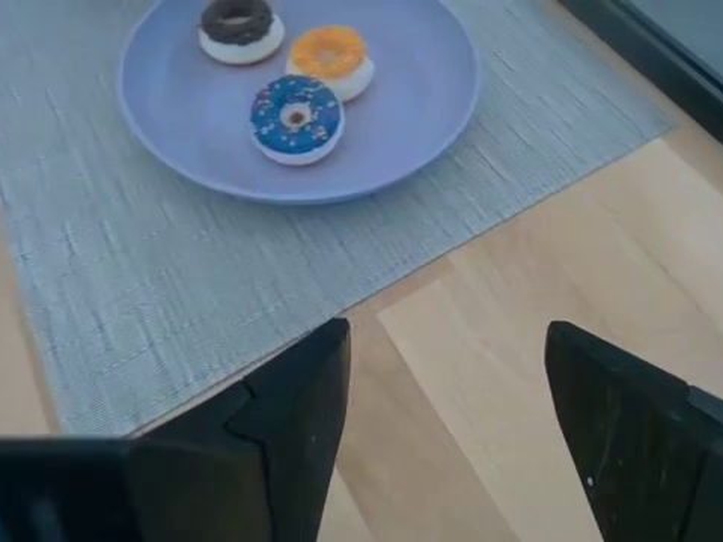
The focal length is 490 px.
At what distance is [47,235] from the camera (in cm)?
25.4

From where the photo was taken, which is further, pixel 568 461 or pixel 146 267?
pixel 146 267

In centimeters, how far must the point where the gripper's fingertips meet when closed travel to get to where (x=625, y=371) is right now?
3.9

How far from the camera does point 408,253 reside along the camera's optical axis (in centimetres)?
24.7

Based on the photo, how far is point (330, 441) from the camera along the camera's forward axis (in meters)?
0.090

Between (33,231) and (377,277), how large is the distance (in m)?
0.172

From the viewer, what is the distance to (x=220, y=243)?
0.251m

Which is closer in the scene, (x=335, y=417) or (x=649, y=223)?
(x=335, y=417)

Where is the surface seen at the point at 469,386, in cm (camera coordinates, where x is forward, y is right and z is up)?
(21.4, 4.8, -5.1)

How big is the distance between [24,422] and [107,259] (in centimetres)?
7.8

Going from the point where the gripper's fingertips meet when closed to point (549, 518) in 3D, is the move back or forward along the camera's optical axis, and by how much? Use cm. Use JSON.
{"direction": "forward", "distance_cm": 8.0}

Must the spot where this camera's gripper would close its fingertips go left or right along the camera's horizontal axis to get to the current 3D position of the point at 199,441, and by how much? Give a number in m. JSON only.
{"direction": "left", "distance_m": 0.040}

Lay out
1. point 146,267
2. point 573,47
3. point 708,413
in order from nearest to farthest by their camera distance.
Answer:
point 708,413 → point 146,267 → point 573,47

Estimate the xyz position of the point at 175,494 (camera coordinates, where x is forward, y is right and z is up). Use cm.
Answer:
(4.2, -1.5, -1.9)

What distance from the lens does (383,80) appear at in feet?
0.984

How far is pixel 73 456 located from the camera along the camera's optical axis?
0.038m

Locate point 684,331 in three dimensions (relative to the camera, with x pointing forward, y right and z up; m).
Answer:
(0.224, 0.157, -0.030)

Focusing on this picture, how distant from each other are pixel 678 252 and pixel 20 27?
0.419 m

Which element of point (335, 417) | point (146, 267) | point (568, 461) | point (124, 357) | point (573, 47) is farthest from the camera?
point (573, 47)

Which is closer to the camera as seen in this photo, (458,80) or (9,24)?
(458,80)

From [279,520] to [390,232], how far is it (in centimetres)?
19.6

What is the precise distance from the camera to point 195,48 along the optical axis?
0.305 metres

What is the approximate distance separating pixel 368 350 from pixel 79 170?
185mm

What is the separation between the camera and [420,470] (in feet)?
0.648

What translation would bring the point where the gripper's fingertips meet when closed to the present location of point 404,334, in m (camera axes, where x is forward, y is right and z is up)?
(0.118, 0.000, -0.011)

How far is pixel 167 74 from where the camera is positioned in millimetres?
293

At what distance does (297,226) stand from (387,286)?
5.7 cm
